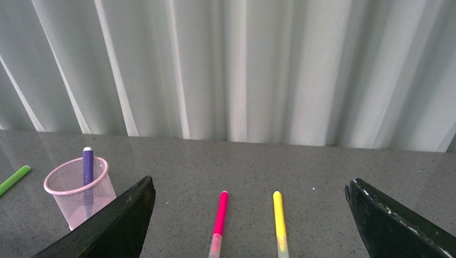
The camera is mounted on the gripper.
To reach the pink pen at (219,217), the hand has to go left.
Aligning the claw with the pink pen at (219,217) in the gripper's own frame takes 0.9 in left and 10.4 in down.
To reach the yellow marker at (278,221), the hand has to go right.
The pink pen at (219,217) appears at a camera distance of 16.4 in.
